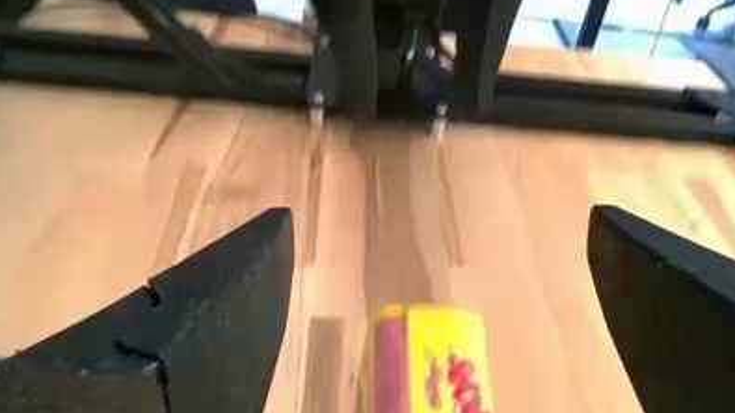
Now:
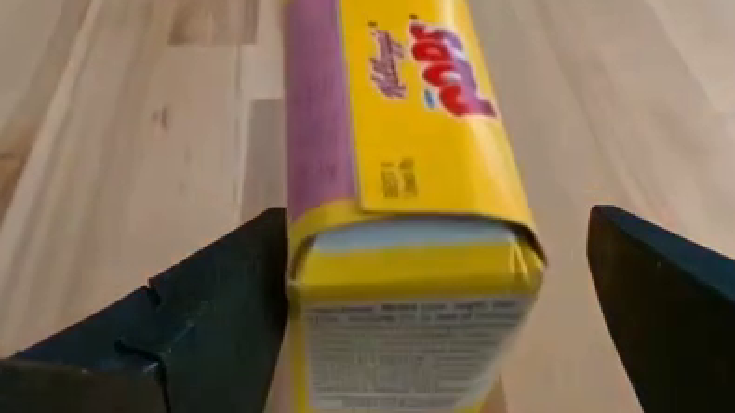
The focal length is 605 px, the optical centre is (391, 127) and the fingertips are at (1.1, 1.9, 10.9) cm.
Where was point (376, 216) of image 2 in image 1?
out of view
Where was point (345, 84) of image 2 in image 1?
[408, 396]
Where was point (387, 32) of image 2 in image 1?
[435, 358]
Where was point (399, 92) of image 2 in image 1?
[438, 405]
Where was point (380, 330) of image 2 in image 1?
out of view
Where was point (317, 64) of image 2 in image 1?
[393, 377]
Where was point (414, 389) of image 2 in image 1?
out of view
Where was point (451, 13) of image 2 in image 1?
[473, 341]
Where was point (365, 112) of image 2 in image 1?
out of view
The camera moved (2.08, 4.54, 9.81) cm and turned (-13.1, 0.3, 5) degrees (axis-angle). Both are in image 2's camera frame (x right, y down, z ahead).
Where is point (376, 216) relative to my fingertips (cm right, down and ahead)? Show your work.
In image 1: out of view, so can't triangulate
Estimated depth: about 8.5 cm
Right of the camera = (x - centre x) * depth / focal length = (376 - 391) * 8.5 / 605 = -0.2 cm
Down from the camera = (y - centre y) * depth / focal length = (216 - 127) * 8.5 / 605 = 1.3 cm
From the fingertips = (right, down, depth) - fingertips = (-0.2, 1.3, 8.5) - (1.1, 1.9, 10.9) = (-1.3, -0.6, -2.4) cm
Between the fingers? maybe
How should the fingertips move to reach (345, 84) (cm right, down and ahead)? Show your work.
In image 1: (408, 396)
Lens distortion: small
Corrected for the turn = (408, 396) rotated by (13.1, -0.3, -5) degrees = (420, 241)
Disparity in y = 241 - 84 = 157 px
Pixels from centre = 241 - 127 = 114 px
Depth = (focal length * move down - pixels from centre * move ahead) / disparity = (605 * 4.54 - 114 * 9.81) / 157 = (2746.7 - 1118.34) / 157 = 1628.36 / 157 = 10.4 cm
Right of the camera = (x - centre x) * depth / focal length = (345 - 391) * 10.4 / 605 = -0.8 cm
Down from the camera = (y - centre y) * depth / focal length = (84 - 127) * 10.4 / 605 = -0.7 cm
From the fingertips = (right, down, depth) - fingertips = (-0.8, -0.7, 10.4) - (1.1, 1.9, 10.9) = (-1.9, -2.6, -0.5) cm
Between the fingers? no
